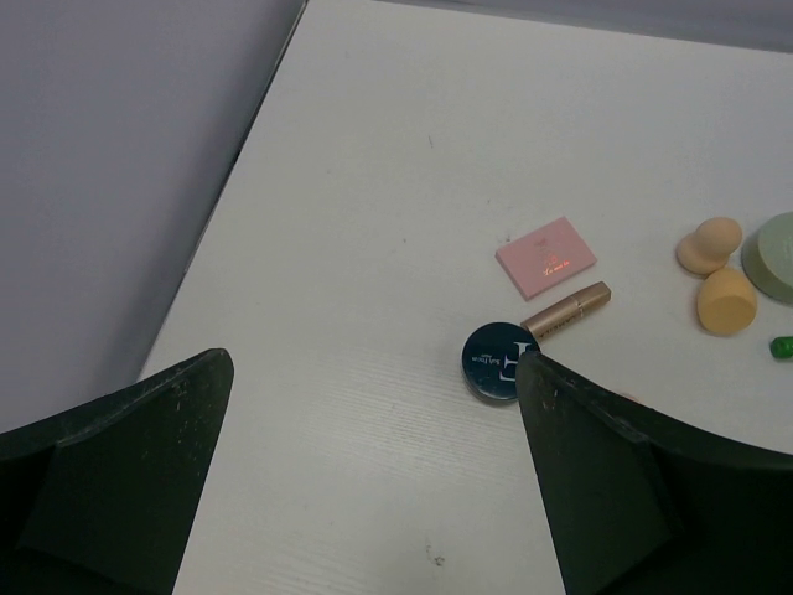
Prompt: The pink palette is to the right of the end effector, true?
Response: yes

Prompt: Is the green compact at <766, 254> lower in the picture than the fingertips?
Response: no

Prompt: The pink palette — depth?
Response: 42.9cm

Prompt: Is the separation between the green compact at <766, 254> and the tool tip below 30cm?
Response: no

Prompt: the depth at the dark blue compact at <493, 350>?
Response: 38.3cm

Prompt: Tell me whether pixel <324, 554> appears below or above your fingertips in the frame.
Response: below

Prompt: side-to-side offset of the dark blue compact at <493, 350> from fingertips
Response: right 8.6cm

